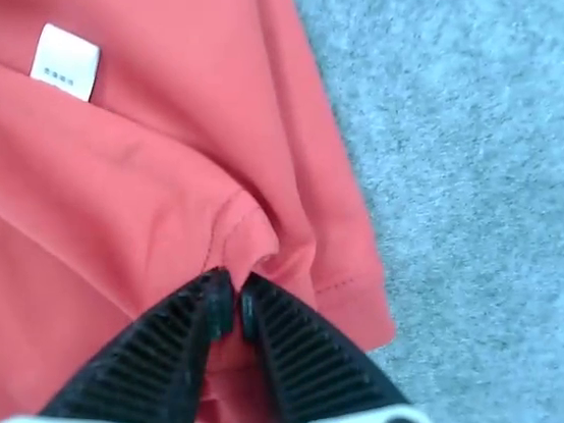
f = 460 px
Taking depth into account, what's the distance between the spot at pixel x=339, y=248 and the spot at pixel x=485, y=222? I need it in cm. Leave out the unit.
5.8
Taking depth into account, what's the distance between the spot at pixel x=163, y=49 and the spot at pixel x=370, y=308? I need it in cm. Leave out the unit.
10.4
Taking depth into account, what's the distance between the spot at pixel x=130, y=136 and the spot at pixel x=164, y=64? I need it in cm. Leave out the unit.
2.3
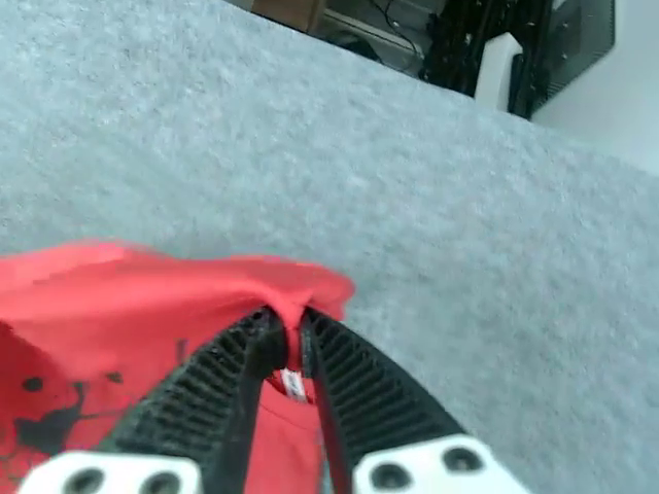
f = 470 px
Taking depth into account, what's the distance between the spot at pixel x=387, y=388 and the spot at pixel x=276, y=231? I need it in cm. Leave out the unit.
23.3
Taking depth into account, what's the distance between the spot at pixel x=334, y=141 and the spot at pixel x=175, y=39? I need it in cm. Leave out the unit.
14.1
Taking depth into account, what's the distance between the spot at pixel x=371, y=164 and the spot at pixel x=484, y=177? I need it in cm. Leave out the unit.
8.8
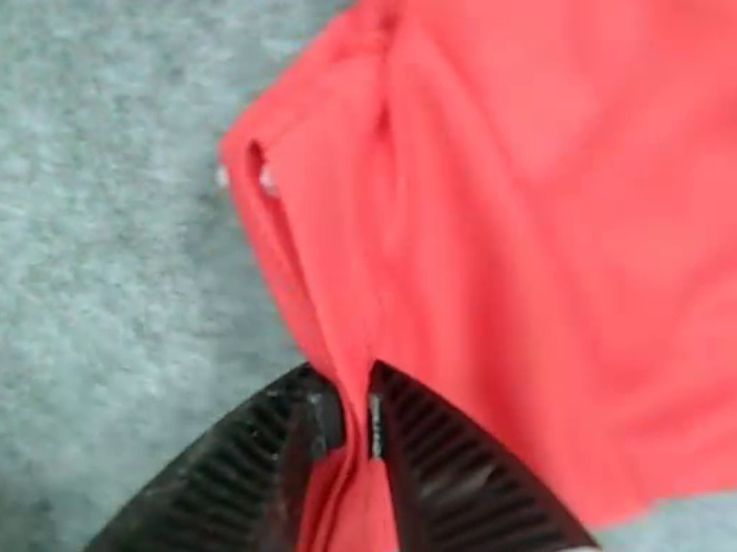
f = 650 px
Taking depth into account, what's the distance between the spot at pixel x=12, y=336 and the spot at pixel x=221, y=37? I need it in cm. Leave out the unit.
7.7
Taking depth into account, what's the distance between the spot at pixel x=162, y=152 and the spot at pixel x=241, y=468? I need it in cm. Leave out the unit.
6.5
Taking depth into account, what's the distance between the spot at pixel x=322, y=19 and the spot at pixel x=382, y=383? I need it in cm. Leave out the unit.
6.9
